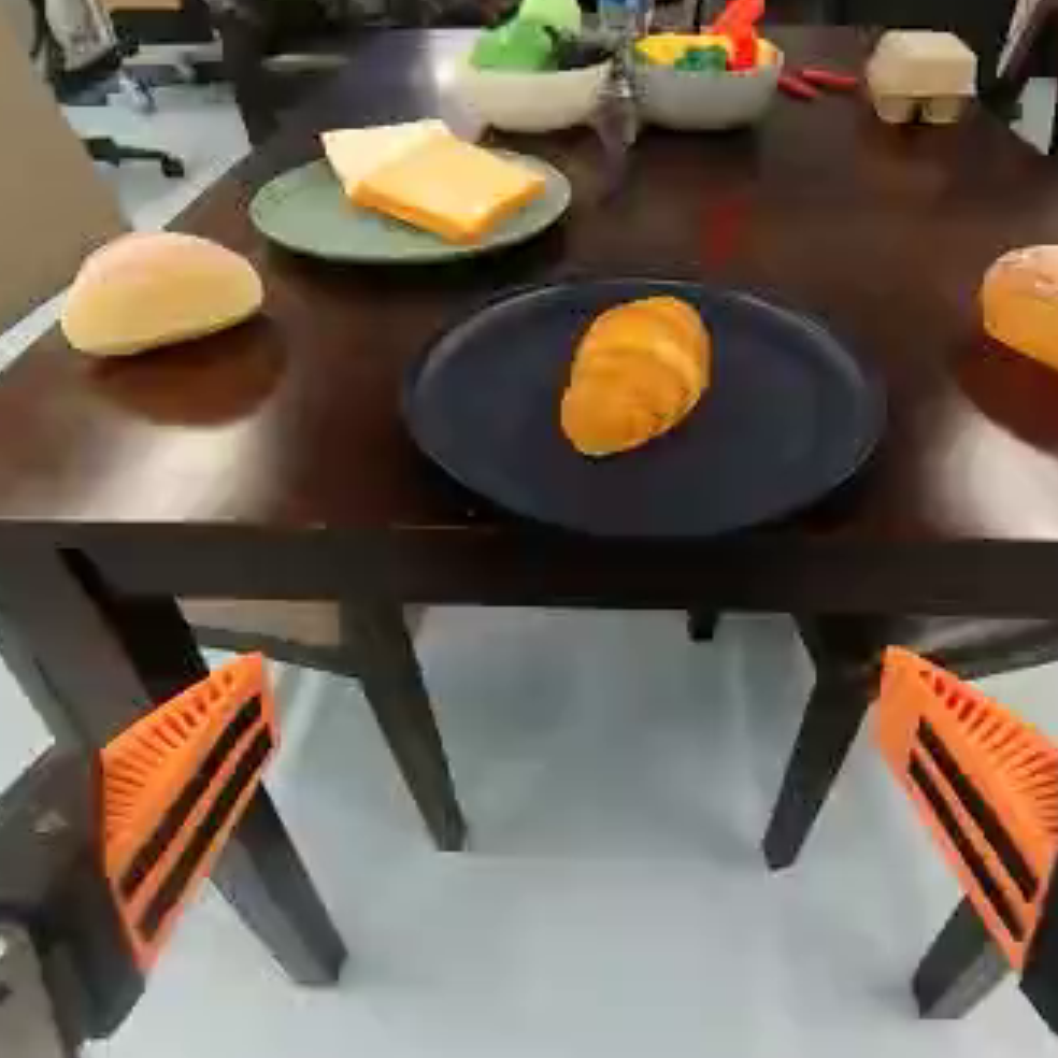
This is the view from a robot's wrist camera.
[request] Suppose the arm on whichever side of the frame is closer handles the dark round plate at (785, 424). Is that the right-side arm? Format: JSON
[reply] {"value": "yes"}
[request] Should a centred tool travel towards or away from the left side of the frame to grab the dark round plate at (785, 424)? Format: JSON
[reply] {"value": "away from"}
